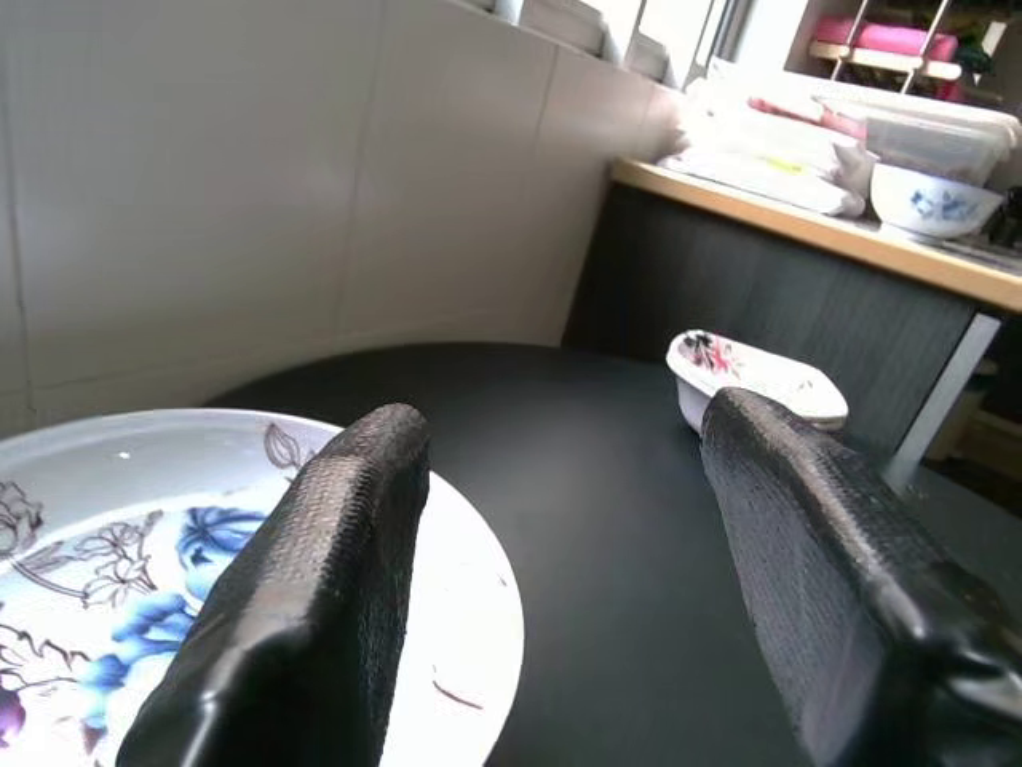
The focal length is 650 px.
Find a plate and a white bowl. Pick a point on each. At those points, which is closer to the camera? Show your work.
Plate: pixel (125, 510), depth ≈ 25.7 cm
White bowl: pixel (917, 203), depth ≈ 63.0 cm
Depths: 25.7 < 63.0
Closer to the camera: plate
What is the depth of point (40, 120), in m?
0.285
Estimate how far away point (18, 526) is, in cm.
23.4
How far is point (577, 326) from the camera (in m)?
0.794
